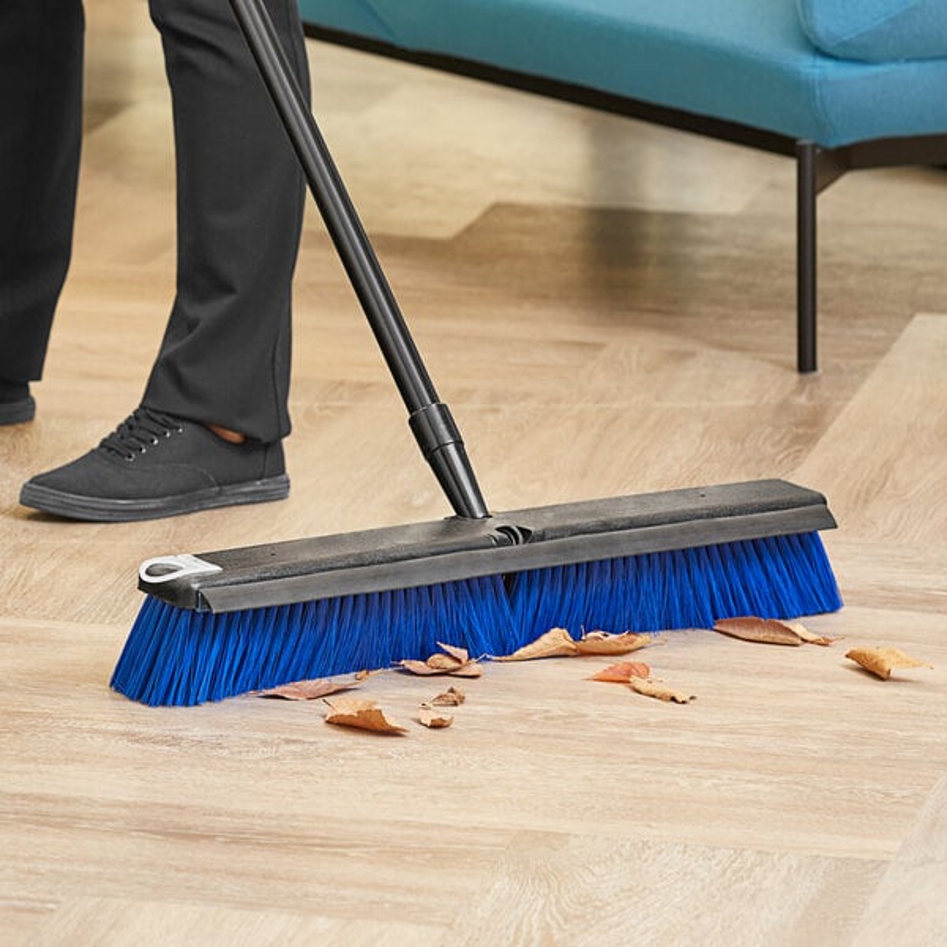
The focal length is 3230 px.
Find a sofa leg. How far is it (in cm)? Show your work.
Position in the image: (805, 254)
Endpoints: (805, 142), (805, 371)
Apparent span = 371 - 142 = 229 px
Actual span: about 26.7 cm
Distance from the camera = focal length * actual span / apparent span = 3230 * 26.7 / 229 = 376.6 cm
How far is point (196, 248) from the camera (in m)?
3.232
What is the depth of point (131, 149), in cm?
502.1
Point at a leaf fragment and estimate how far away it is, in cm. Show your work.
Position in the image: (306, 688)
Endpoints: (251, 695), (357, 684)
Apparent span = sqrt((357 - 251)^2 + (695 - 684)^2) = 107 px
Actual span: about 9.2 cm
Distance from the camera = focal length * actual span / apparent span = 3230 * 9.2 / 107 = 277.7 cm
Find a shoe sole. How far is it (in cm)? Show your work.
Position in the image: (152, 505)
Endpoints: (22, 505), (288, 493)
Apparent span = sqrt((288 - 22)^2 + (505 - 493)^2) = 266 px
Actual span: about 26.7 cm
Distance from the camera = focal length * actual span / apparent span = 3230 * 26.7 / 266 = 324.2 cm
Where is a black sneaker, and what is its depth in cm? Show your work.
Position in the image: (160, 474)
Endpoints: (24, 486), (283, 461)
Apparent span = sqrt((283 - 24)^2 + (486 - 461)^2) = 260 px
Actual span: about 26.4 cm
Distance from the camera = focal length * actual span / apparent span = 3230 * 26.4 / 260 = 328.0 cm
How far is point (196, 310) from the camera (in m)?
3.250
